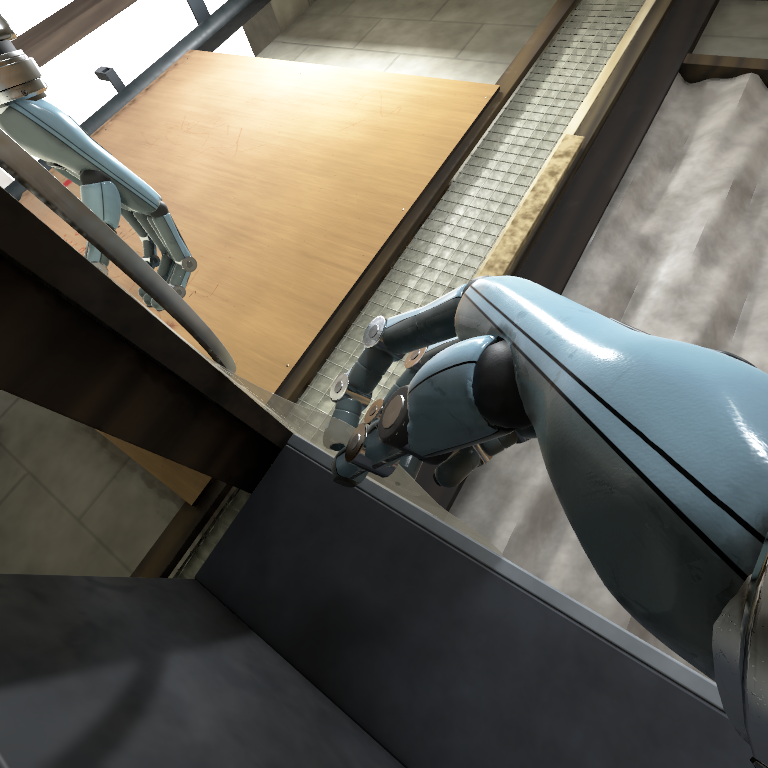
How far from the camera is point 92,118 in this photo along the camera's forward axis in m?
1.211

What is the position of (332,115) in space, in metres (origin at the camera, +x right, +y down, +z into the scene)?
(-0.127, -0.664, 0.996)

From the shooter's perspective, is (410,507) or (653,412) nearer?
(653,412)

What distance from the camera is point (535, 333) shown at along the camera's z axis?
0.097 m

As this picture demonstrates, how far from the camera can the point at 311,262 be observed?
784mm

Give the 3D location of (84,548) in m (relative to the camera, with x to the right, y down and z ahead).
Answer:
(-0.571, 0.314, 0.768)

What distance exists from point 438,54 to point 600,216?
932mm

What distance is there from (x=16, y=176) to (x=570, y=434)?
16.7cm

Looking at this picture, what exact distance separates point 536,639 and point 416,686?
84 millimetres

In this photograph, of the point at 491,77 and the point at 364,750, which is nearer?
the point at 364,750

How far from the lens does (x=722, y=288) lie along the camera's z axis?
2.218 ft

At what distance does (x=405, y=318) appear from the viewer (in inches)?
7.03

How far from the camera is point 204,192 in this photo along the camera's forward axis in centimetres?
95.9

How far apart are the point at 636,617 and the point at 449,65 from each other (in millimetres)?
1576

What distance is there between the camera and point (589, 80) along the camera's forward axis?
0.921 m

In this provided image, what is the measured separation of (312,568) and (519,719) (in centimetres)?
16.5

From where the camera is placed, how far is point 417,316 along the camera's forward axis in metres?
0.171

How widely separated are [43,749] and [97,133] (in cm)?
156.9

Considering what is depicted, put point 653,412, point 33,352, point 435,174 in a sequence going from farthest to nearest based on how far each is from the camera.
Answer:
point 435,174, point 33,352, point 653,412

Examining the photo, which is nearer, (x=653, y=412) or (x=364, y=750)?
(x=653, y=412)

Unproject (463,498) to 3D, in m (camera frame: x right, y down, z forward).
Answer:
(0.123, 0.177, 0.622)

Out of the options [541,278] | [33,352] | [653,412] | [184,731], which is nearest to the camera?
[653,412]

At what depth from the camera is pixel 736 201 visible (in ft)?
2.464
